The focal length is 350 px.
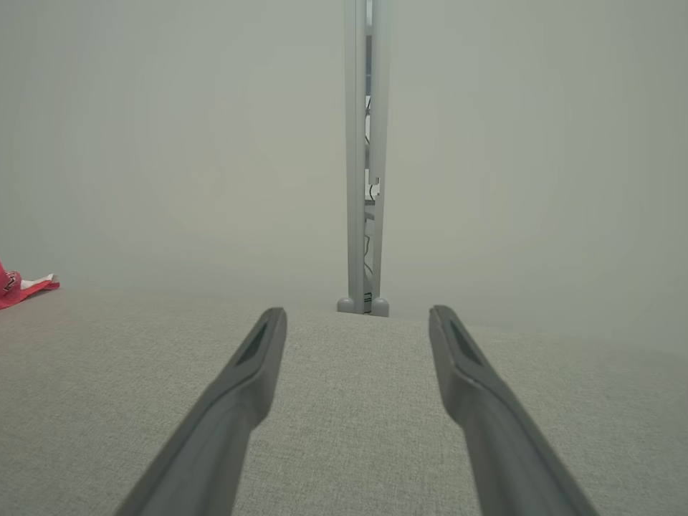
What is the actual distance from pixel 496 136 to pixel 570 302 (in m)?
0.360

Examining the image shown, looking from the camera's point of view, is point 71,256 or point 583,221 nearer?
point 583,221

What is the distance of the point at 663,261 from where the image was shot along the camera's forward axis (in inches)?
24.44

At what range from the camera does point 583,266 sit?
2.155 ft

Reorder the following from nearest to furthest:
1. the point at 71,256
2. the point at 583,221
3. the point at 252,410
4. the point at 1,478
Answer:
the point at 252,410 < the point at 1,478 < the point at 583,221 < the point at 71,256

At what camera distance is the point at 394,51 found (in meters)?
0.599

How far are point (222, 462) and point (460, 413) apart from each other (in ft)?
0.174

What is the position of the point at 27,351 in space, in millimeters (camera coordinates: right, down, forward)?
(-334, 99, 370)

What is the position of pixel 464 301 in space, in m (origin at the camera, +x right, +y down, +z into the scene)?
(0.253, 0.091, 0.734)

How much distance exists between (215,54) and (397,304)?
0.607 metres

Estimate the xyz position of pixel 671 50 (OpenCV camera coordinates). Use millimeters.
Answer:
(510, -324, 513)

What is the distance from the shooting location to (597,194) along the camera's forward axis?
608 millimetres

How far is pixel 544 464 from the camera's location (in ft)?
0.195

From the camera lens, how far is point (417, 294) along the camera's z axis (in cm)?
75.5

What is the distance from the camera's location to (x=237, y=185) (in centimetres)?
73.2

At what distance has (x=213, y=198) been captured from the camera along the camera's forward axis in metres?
0.752

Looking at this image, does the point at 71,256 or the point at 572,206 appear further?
the point at 71,256

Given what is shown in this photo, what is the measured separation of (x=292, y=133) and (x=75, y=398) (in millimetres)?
534

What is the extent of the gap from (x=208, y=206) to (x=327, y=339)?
0.497 metres

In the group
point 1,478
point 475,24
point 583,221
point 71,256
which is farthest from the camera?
point 71,256

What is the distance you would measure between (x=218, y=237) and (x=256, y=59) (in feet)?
1.199

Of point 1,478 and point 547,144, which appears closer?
point 1,478

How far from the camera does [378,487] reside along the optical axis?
22.5cm
